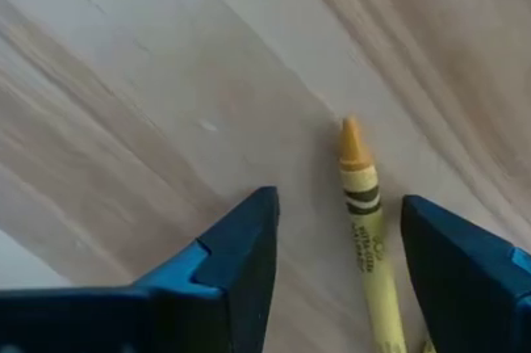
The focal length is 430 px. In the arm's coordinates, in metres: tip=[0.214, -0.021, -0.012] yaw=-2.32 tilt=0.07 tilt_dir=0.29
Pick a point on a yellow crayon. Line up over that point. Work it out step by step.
Yellow crayon: at (363, 234)
Spot straight below the gripper: (351, 209)
Gap right in the image ~ 0.003 m
Gap up in the image ~ -0.006 m
Image right, in the arm's axes = (cos(yaw), sin(yaw)) = (cos(-2.32), sin(-2.32)) = (-0.681, -0.732)
Image up, in the arm's axes = (-sin(yaw), cos(yaw)) = (0.732, -0.681)
Move = gap right * image right + gap up * image up = 0.003 * (-0.681, -0.732) + (-0.006) * (0.732, -0.681) = (-0.006, 0.002) m
New position = tip + move = (0.214, -0.021) + (-0.006, 0.002) = (0.208, -0.019) m
Distance to move = sqrt((-0.006)**2 + 0.002**2) = 0.006 m
Lined up to begin with (within 0.02 m)? 0.006 < 0.02, so yes
